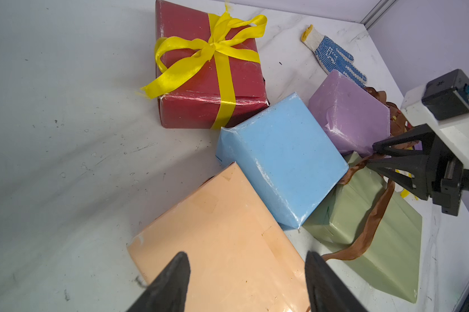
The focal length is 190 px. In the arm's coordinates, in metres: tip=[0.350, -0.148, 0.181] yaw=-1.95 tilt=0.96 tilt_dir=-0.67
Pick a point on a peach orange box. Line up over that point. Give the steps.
Peach orange box: at (219, 246)
Where the gripper would land: (211, 256)
Error right in the picture ≈ 0.007 m
Error up in the picture ≈ 0.008 m
Picture right, in the arm's axes = (cos(yaw), sin(yaw)) = (cos(-1.95), sin(-1.95)) = (-0.370, -0.929)
Picture up, in the arm's axes = (-sin(yaw), cos(yaw)) = (0.929, -0.370)
Move = error right · picture right + error up · picture up = 0.007 · (-0.370, -0.929) + 0.008 · (0.929, -0.370) = (0.005, -0.009) m
New position = tip + move = (0.350, -0.148) + (0.005, -0.009) = (0.355, -0.157) m
Length of the move = √(0.005² + (-0.009)²) = 0.010 m
Lined up already (within 0.02 m)? 0.010 < 0.02, so yes
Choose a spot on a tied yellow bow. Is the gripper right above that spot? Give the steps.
Tied yellow bow: at (209, 48)
Where the gripper would land: (211, 256)
Error right in the picture ≈ -0.026 m
Error up in the picture ≈ 0.211 m
Picture right, in the arm's axes = (cos(yaw), sin(yaw)) = (cos(-1.95), sin(-1.95)) = (-0.370, -0.929)
Picture up, in the arm's axes = (-sin(yaw), cos(yaw)) = (0.929, -0.370)
Move = error right · picture right + error up · picture up = -0.026 · (-0.370, -0.929) + 0.211 · (0.929, -0.370) = (0.206, -0.054) m
New position = tip + move = (0.350, -0.148) + (0.206, -0.054) = (0.556, -0.202) m
Length of the move = √(0.206² + (-0.054)²) = 0.213 m
Lined up (within 0.02 m)? 0.213 ≥ 0.02, so no
